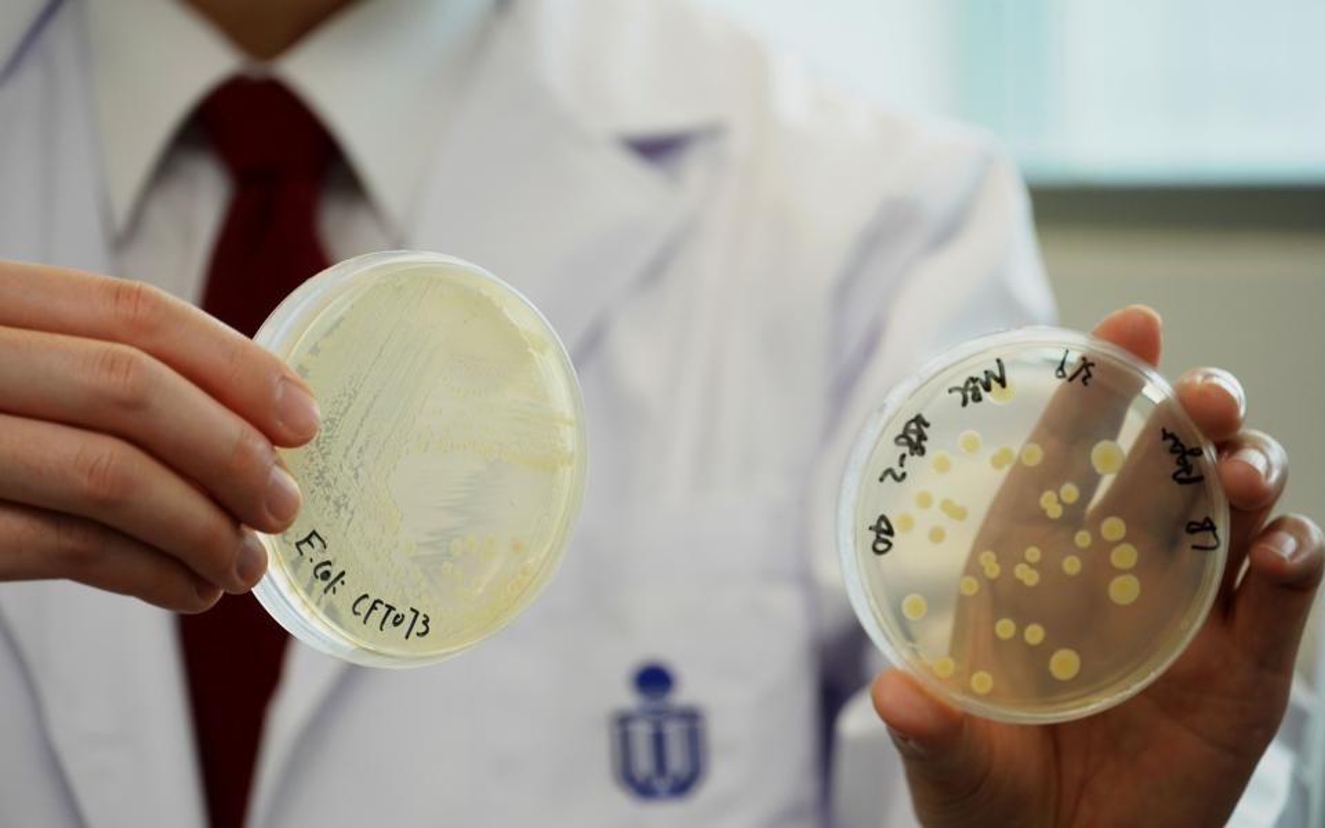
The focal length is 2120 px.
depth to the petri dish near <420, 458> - 0.474 m
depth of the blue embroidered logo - 0.607 m
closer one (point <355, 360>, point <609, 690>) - point <355, 360>
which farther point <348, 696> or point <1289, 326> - point <1289, 326>
